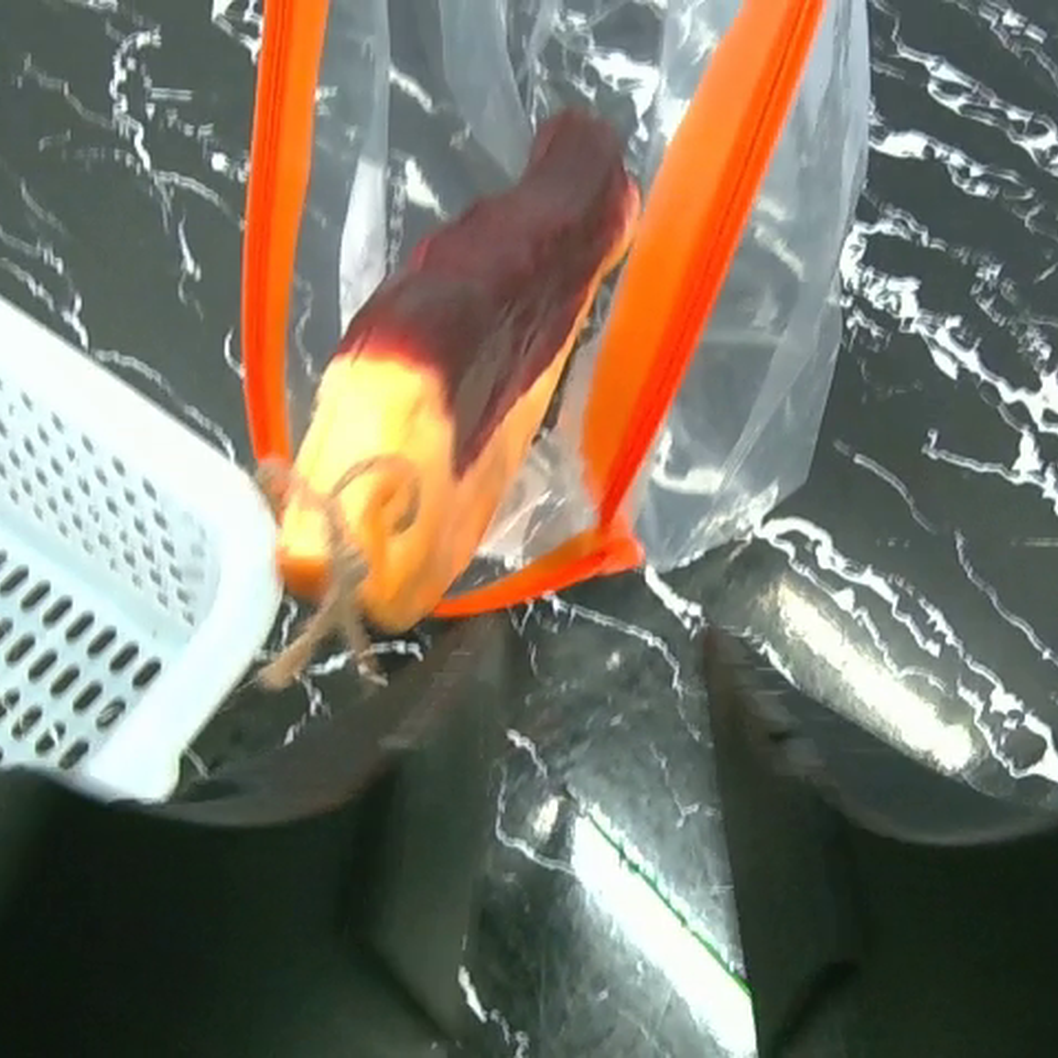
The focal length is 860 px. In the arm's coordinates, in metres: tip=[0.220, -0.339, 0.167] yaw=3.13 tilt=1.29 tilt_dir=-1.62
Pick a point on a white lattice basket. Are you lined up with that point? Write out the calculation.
White lattice basket: at (93, 594)
Where the gripper would land, going straight down: (544, 779)
Error right in the picture ≈ -0.154 m
Error up in the picture ≈ 0.055 m
Picture right, in the arm's axes = (cos(yaw), sin(yaw)) = (cos(3.13), sin(3.13)) = (-1.000, 0.012)
Picture up, in the arm's axes = (-sin(yaw), cos(yaw)) = (-0.012, -1.000)
Move = error right × picture right + error up × picture up = -0.154 × (-1.000, 0.012) + 0.055 × (-0.012, -1.000) = (0.153, -0.057) m
Goal = tip + move = (0.220, -0.339) + (0.153, -0.057) = (0.373, -0.396) m
Distance to move = √(0.153² + (-0.057)²) = 0.163 m
Lined up (within 0.02 m)? 0.163 ≥ 0.02, so no
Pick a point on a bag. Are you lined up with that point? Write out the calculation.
Bag: at (486, 65)
Where the gripper would land, going straight down: (544, 779)
Error right in the picture ≈ -0.042 m
Error up in the picture ≈ 0.330 m
Picture right, in the arm's axes = (cos(yaw), sin(yaw)) = (cos(3.13), sin(3.13)) = (-1.000, 0.012)
Picture up, in the arm's axes = (-sin(yaw), cos(yaw)) = (-0.012, -1.000)
Move = error right × picture right + error up × picture up = -0.042 × (-1.000, 0.012) + 0.330 × (-0.012, -1.000) = (0.038, -0.331) m
Goal = tip + move = (0.220, -0.339) + (0.038, -0.331) = (0.258, -0.670) m
Distance to move = √(0.038² + (-0.331)²) = 0.333 m
Lined up (within 0.02 m)? 0.333 ≥ 0.02, so no
